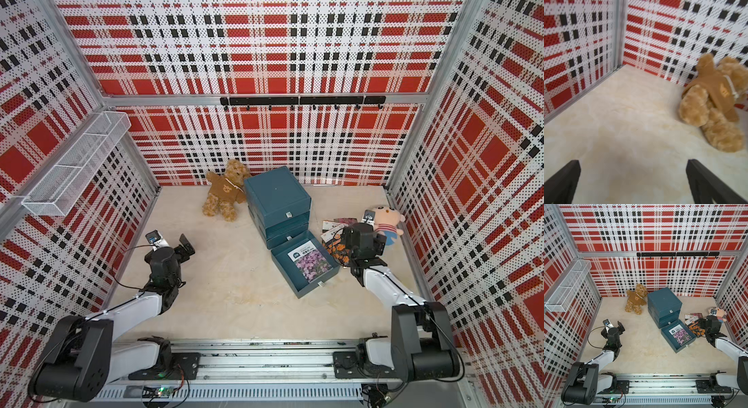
What forward advance puts the fingertips level with the teddy bear at pixel (715,109), in mm? Answer in a sentence.
Along where the gripper points, the separation between its tips and the teddy bear at pixel (715,109) is 191 millimetres.

Is the teddy bear at pixel (715,109) rightward of where the gripper currently is? Yes or no?
Yes.

